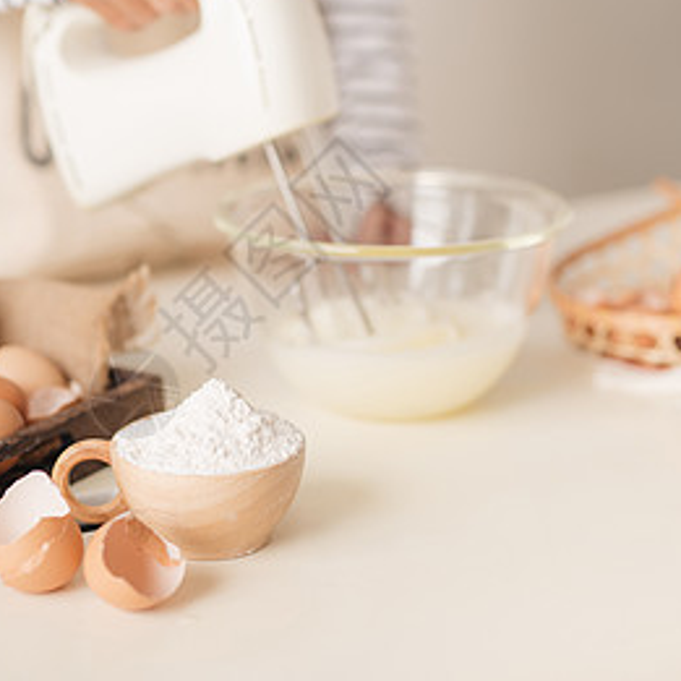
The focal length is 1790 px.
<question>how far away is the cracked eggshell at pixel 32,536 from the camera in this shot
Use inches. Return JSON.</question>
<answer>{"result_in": 34.6}</answer>
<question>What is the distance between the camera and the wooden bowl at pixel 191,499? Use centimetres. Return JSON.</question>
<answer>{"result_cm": 88.9}</answer>
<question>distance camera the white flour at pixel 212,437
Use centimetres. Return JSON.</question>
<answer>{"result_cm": 90.4}</answer>
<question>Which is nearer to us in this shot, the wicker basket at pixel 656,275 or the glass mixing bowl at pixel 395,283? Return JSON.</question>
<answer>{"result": "glass mixing bowl"}</answer>
